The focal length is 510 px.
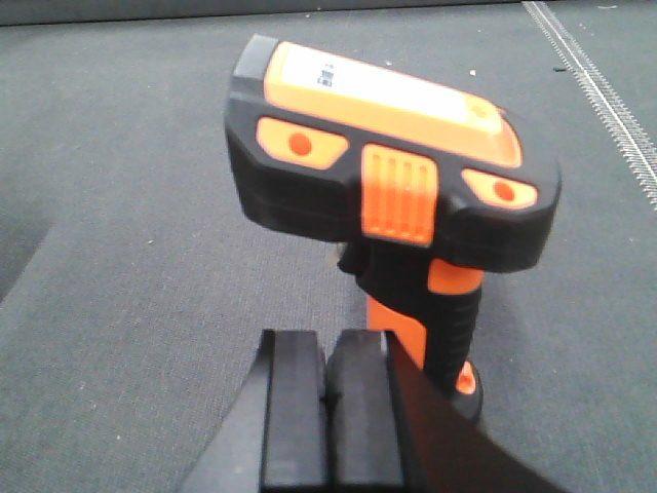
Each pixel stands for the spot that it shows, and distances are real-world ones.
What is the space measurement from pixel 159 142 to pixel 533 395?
39.0 cm

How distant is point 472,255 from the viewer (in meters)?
0.143

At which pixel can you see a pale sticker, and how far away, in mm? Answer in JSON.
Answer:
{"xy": [370, 86], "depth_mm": 152}

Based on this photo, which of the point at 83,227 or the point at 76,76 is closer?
the point at 83,227

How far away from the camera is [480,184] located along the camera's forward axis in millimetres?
140

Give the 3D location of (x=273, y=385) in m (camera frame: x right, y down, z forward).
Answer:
(-0.010, 0.027, 0.090)

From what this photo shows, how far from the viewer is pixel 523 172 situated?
0.146 m

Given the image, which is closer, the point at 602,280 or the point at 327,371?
the point at 327,371

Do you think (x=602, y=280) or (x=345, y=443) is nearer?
(x=345, y=443)

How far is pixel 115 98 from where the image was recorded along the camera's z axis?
0.570 m

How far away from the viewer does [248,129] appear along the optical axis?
133mm

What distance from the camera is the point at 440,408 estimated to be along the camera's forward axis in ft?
0.286

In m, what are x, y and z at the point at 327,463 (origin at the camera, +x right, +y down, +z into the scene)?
(0.000, 0.033, 0.073)

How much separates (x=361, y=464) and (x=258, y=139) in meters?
0.086

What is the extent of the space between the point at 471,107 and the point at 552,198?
0.038 m

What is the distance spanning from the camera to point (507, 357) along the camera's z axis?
285 mm

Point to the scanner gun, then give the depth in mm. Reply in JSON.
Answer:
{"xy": [396, 155], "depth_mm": 139}

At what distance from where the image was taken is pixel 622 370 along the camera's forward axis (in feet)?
0.898
